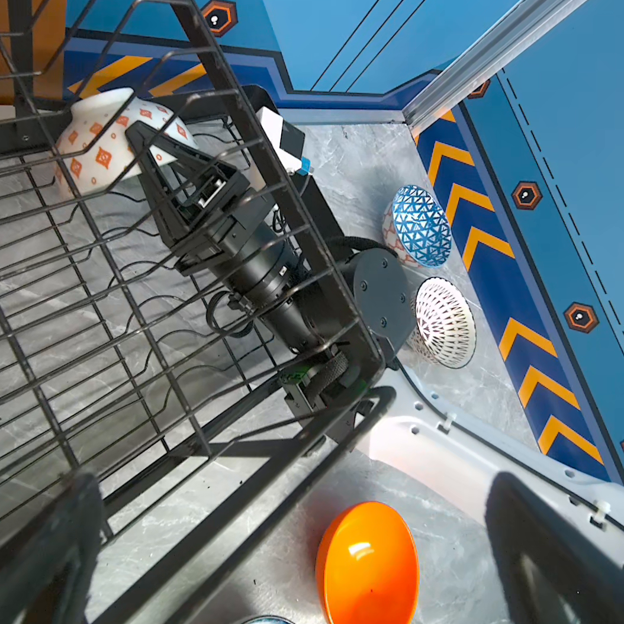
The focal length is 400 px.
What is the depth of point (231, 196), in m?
0.281
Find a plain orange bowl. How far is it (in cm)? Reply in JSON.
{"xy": [369, 556], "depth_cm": 40.4}
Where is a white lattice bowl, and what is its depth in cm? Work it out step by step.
Position in the image: (444, 337)
Opposite edges: (439, 363), (451, 283)
Size in pixels = sqrt((451 - 439)^2 + (363 - 283)^2) = 81 px
Physical size: about 10.5 cm
Distance = focal length * physical size / size in pixels = 400 * 10.5 / 81 = 51.9 cm
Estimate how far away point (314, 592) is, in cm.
39.2
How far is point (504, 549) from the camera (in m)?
0.091
